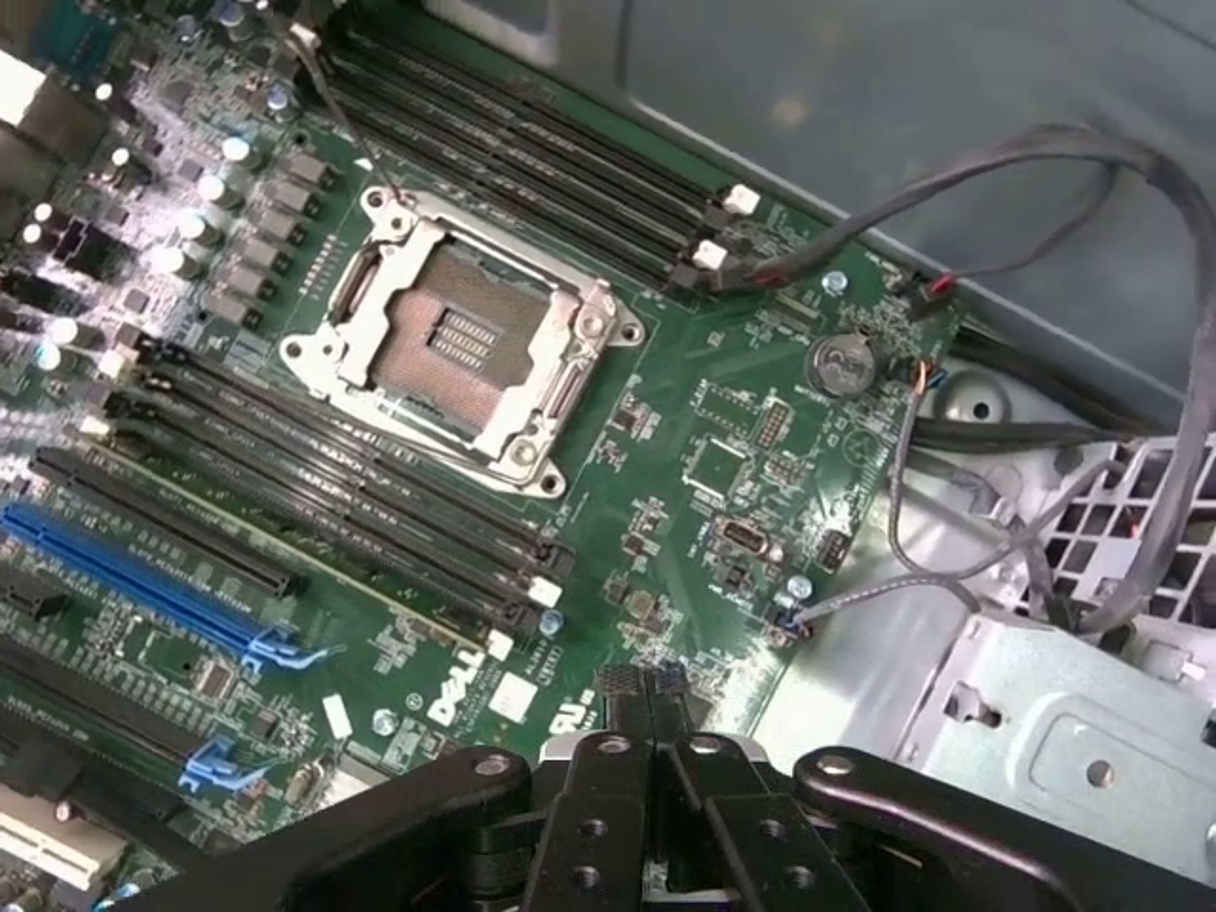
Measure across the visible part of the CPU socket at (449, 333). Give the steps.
Actual size ≈ 8.4 cm
Endpoints: (343, 279), (576, 399)
Apparent size = √((576 - 343)² + (399 - 279)²) = 262 px
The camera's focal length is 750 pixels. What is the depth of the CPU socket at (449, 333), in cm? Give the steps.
Depth = focal length · actual size / apparent size = 750 · 8.4 / 262 = 24.0 cm
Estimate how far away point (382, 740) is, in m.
0.241
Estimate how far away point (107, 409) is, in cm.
22.5
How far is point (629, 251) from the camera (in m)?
0.245
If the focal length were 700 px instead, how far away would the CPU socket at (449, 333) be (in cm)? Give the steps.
Depth = focal length · actual size / apparent size = 700 · 8.4 / 262 = 22.4 cm
